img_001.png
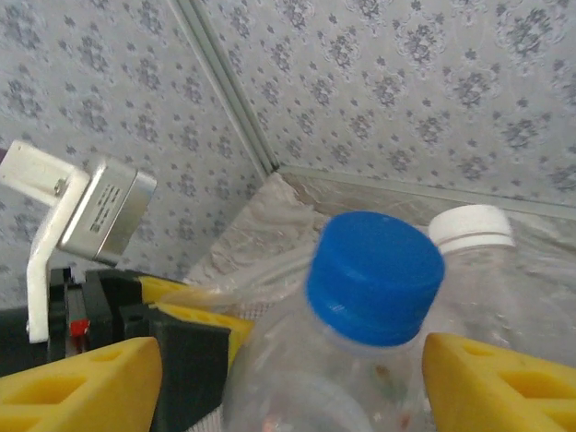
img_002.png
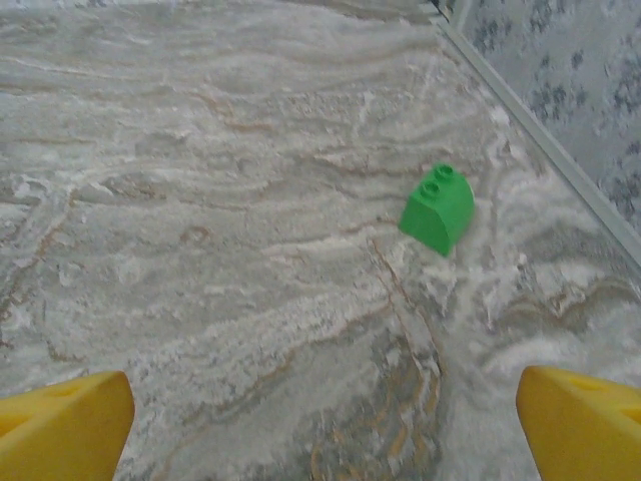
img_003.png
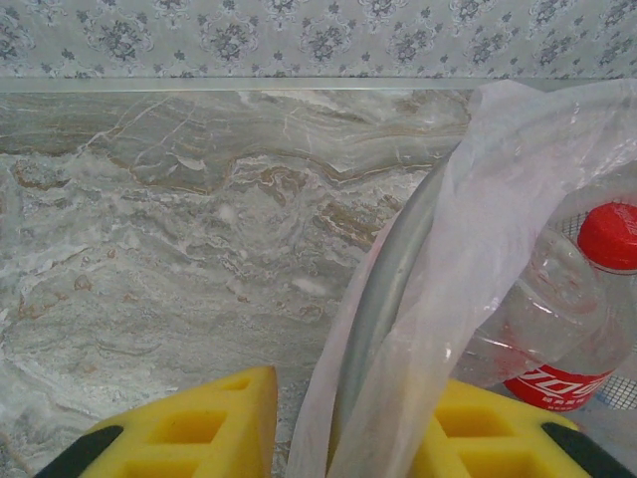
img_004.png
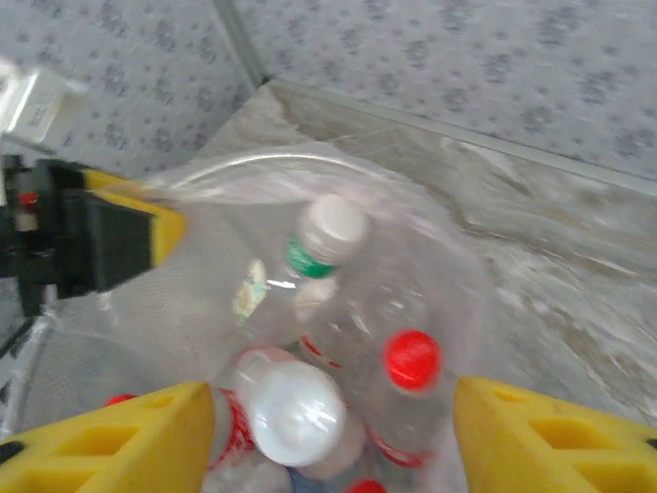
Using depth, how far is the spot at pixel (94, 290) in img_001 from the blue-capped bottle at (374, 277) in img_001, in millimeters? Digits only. 144
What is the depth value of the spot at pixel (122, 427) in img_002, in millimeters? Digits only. 90
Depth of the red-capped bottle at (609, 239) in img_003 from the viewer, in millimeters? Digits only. 171
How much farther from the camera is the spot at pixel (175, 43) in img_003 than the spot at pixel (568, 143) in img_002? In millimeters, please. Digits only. 115
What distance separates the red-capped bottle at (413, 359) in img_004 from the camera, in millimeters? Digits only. 210
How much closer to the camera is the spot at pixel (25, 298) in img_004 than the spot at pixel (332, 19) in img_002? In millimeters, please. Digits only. 144
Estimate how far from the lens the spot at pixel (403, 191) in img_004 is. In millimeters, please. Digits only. 223
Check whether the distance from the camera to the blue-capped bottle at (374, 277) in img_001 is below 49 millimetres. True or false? false
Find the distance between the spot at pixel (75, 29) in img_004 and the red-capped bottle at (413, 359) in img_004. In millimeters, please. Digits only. 650
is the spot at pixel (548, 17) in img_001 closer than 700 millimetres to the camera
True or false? true
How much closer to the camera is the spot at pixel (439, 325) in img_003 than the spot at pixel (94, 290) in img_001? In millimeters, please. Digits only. 97
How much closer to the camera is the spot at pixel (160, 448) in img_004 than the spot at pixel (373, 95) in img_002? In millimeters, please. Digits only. 224
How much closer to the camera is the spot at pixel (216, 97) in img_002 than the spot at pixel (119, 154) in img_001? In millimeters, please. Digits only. 299
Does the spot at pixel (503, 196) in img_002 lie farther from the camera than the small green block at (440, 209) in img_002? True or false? true
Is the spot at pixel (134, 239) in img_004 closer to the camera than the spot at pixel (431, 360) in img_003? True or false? false
